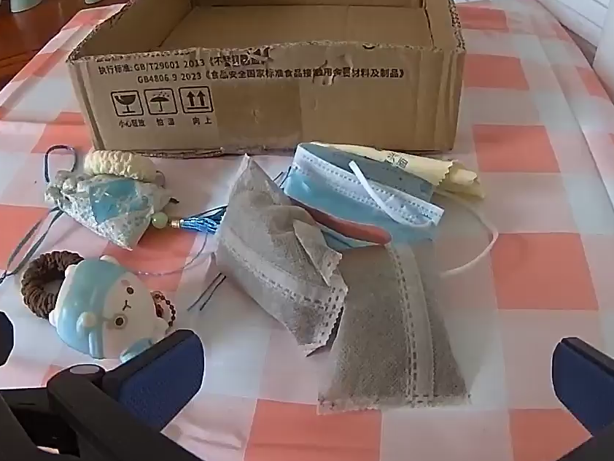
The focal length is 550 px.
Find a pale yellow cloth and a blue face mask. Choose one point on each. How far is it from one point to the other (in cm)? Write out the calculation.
Pale yellow cloth: at (444, 175), depth: about 28.9 cm
Blue face mask: at (343, 184), depth: about 28.1 cm
Gap across the image: about 5.3 cm
Depth gap = 28.9 - 28.1 = 0.8 cm
Total distance = sqrt(gap across the image^2 + depth gap^2) = sqrt(5.3^2 + 0.8^2) = 5.4 cm
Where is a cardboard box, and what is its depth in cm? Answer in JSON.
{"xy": [266, 49], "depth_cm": 30.2}
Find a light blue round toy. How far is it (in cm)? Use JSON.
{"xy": [104, 313], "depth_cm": 21.3}
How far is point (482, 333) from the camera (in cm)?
25.8
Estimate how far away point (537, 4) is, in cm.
58.5
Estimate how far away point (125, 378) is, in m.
0.088
